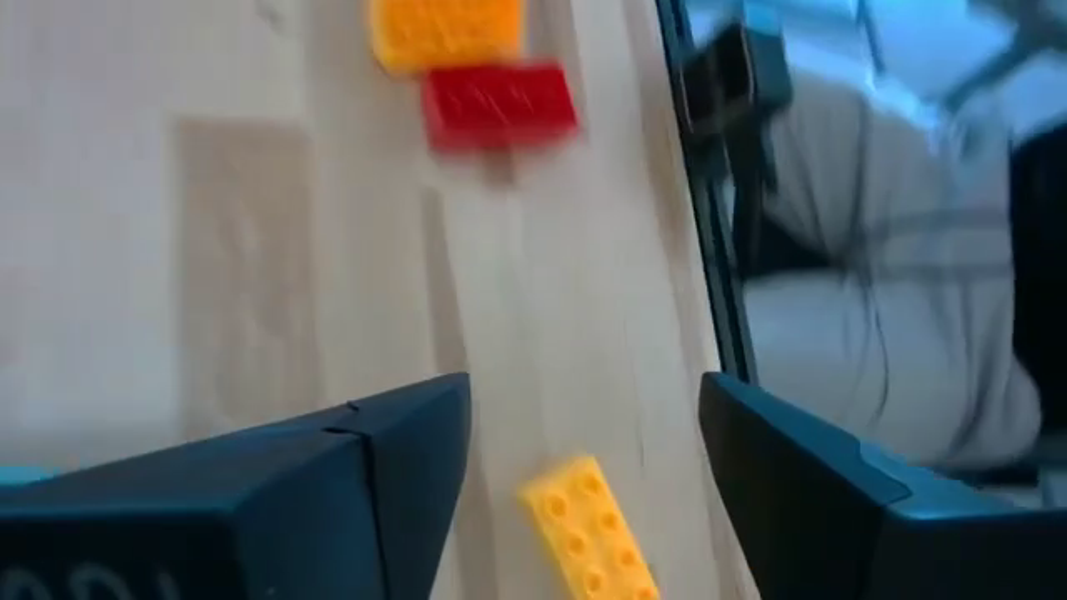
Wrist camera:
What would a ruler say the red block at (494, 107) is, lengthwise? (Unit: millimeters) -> 65 mm
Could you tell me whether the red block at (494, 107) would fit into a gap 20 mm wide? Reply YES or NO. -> NO
